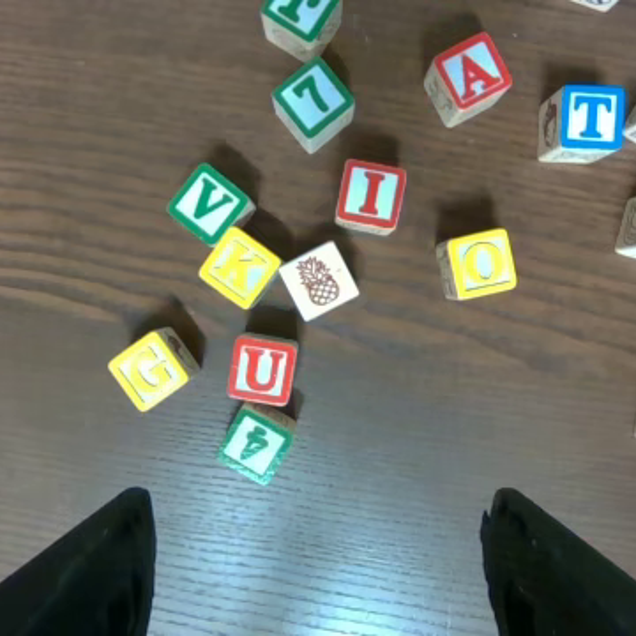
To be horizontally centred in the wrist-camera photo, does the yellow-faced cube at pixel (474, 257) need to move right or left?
left
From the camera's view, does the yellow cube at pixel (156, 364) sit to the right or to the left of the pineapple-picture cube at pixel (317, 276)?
left
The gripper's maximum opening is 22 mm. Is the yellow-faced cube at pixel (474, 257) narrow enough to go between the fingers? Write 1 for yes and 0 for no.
0
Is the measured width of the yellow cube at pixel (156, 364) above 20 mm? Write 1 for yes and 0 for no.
1
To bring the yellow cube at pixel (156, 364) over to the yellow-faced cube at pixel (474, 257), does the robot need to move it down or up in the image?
up
